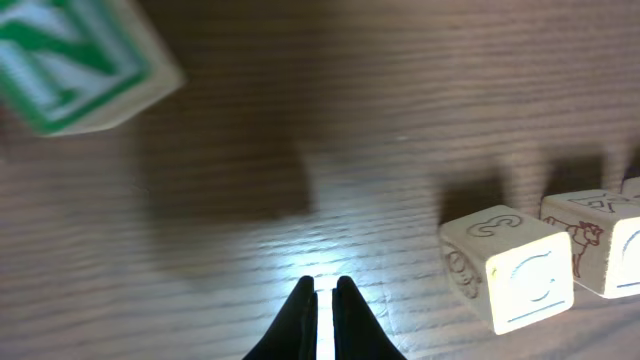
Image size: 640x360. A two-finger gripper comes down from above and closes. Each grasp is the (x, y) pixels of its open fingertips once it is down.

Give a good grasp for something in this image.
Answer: [[479, 155], [493, 338]]

